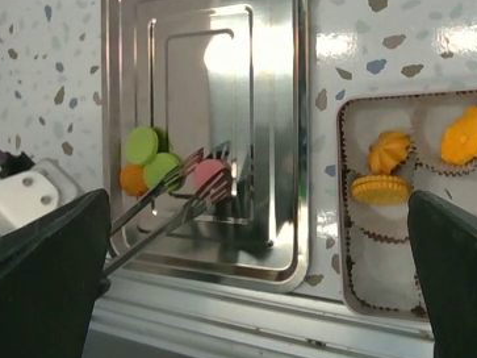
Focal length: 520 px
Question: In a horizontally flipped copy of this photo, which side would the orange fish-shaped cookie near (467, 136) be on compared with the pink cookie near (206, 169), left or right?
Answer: left

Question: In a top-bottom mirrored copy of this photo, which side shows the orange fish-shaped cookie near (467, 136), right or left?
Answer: right

